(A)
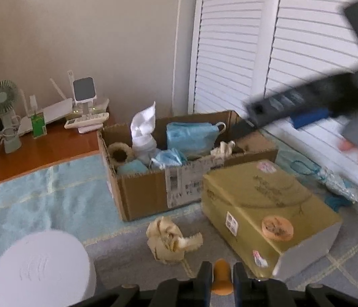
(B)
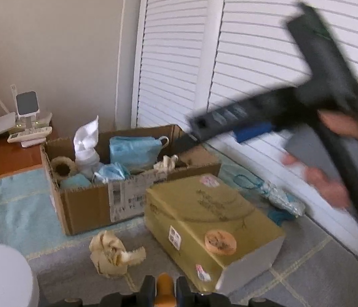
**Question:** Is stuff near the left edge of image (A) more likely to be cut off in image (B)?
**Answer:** yes

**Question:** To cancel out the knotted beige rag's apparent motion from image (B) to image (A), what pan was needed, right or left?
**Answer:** right

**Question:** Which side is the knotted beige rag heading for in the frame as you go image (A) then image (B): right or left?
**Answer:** left

